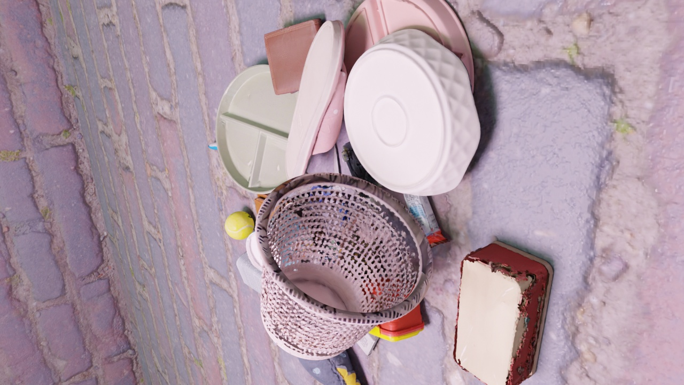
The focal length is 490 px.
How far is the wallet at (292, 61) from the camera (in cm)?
77.7
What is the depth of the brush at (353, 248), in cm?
79.3
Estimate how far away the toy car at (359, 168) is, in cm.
73.6
